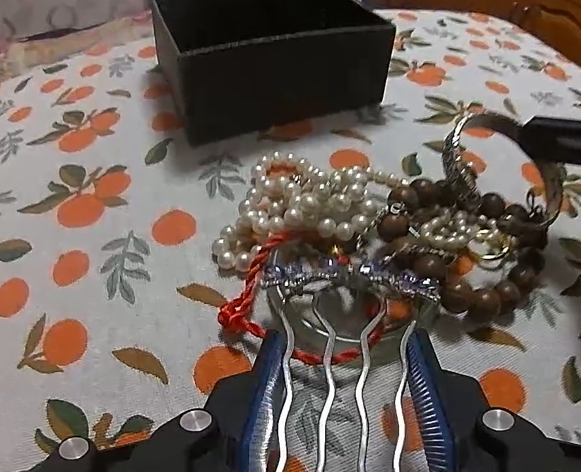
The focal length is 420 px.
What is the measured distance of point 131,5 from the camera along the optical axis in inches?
68.40

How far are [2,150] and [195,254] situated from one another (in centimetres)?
18.1

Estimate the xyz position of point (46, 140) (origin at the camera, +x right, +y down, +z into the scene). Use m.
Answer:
(-0.163, -0.061, 0.237)

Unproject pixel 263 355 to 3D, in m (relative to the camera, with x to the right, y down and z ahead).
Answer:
(-0.008, 0.031, 0.105)

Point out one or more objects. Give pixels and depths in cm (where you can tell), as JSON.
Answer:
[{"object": "hair comb", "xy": [330, 352], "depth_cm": 14.7}, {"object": "red cord", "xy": [254, 278]}, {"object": "pearl strand", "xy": [301, 200]}, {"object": "brown wooden bead bracelet", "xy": [491, 251]}]

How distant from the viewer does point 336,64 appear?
0.224 meters

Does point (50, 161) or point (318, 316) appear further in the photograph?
point (50, 161)

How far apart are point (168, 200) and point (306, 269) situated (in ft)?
0.279

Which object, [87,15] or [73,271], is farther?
[87,15]

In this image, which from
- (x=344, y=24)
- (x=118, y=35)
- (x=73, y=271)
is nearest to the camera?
(x=73, y=271)

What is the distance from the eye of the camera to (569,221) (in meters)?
0.196

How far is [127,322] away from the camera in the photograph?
0.511 feet

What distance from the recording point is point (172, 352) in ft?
0.487

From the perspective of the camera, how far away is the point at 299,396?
0.138m

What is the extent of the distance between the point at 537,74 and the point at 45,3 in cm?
209.8

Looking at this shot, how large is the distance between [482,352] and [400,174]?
4.19 inches

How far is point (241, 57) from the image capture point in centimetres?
19.8

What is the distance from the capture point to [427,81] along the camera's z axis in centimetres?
29.1
